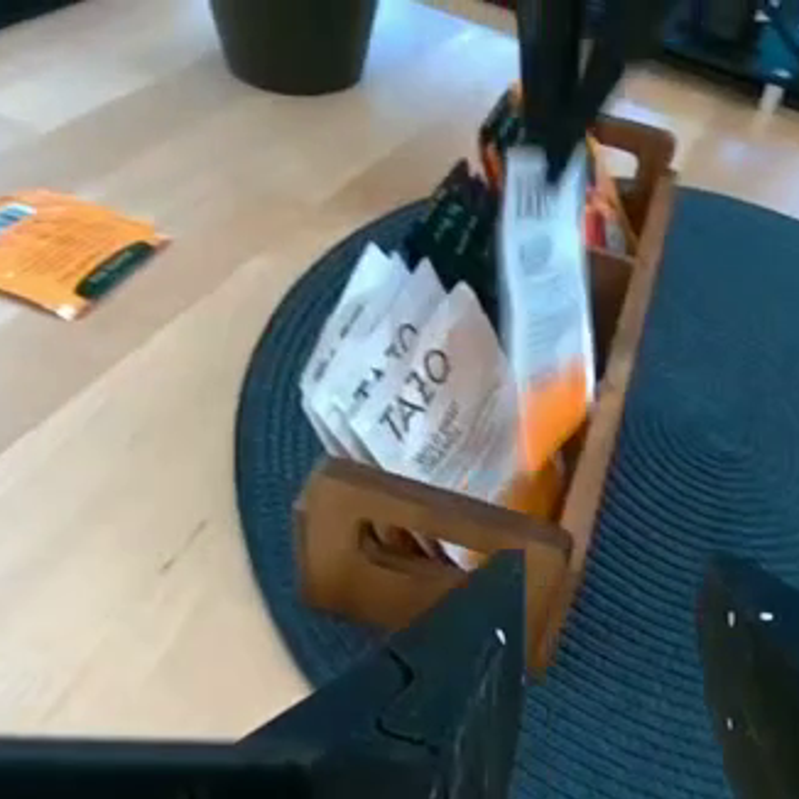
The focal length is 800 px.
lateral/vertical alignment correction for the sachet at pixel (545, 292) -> 0.2 centimeters left and 2.1 centimeters up
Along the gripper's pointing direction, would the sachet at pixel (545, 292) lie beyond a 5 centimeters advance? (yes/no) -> Yes
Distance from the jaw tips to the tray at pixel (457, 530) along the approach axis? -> 8.4 centimeters
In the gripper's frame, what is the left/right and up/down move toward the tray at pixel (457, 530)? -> 2.5 centimeters left and 3.2 centimeters down
